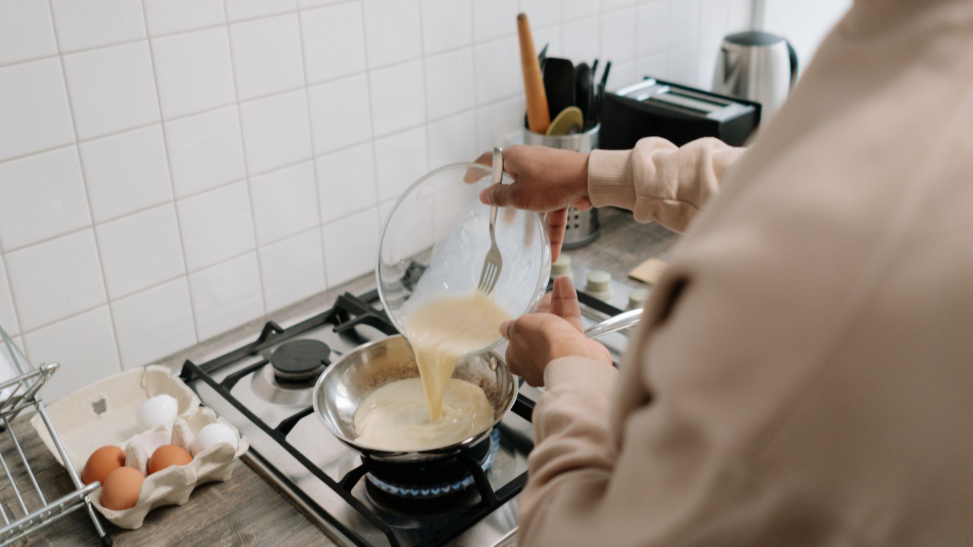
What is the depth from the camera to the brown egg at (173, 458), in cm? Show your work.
Opposite edges: (147, 469), (192, 456)
Actual span across the line of sight ≈ 5.4 cm
Span in the image = √((192 - 147)² + (469 - 456)²) = 47 px
Focal length ≈ 820 px
Depth = focal length × actual span / span in the image = 820 × 5.4 / 47 = 94.2 cm
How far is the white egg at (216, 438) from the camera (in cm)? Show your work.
Opposite edges: (189, 448), (238, 437)
Actual span across the line of sight ≈ 5.9 cm
Span in the image = √((238 - 189)² + (448 - 437)²) = 50 px
Depth = focal length × actual span / span in the image = 820 × 5.9 / 50 = 96.8 cm
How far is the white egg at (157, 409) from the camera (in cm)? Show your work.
Opposite edges: (136, 420), (178, 403)
Actual span across the line of sight ≈ 5.7 cm
Span in the image = √((178 - 136)² + (420 - 403)²) = 45 px
Depth = focal length × actual span / span in the image = 820 × 5.7 / 45 = 103.9 cm
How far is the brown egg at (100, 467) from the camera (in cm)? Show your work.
Opposite edges: (82, 481), (121, 448)
Actual span across the line of sight ≈ 5.8 cm
Span in the image = √((121 - 82)² + (481 - 448)²) = 51 px
Depth = focal length × actual span / span in the image = 820 × 5.8 / 51 = 93.3 cm
